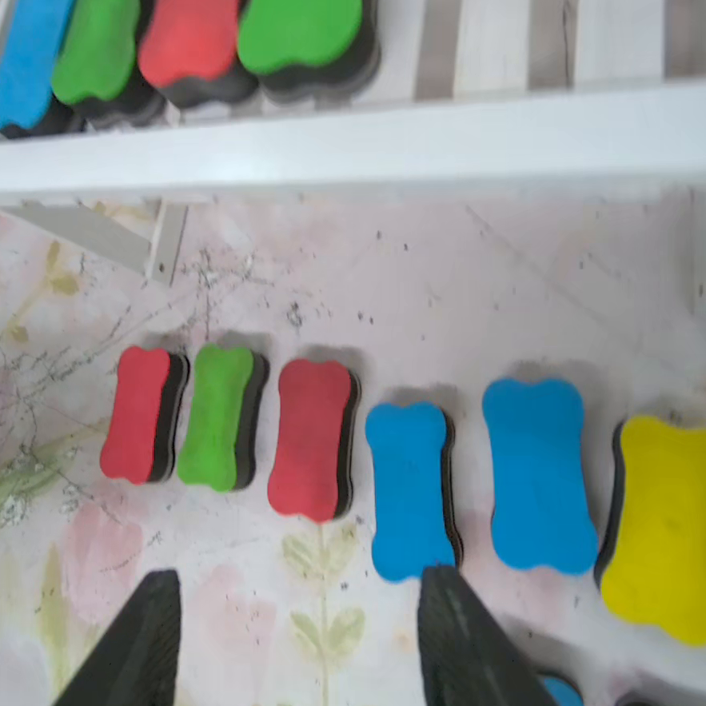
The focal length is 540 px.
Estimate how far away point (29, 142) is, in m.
0.208
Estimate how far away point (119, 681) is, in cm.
6.8
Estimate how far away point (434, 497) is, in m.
0.233
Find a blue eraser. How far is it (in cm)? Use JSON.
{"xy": [410, 489], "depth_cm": 23.8}
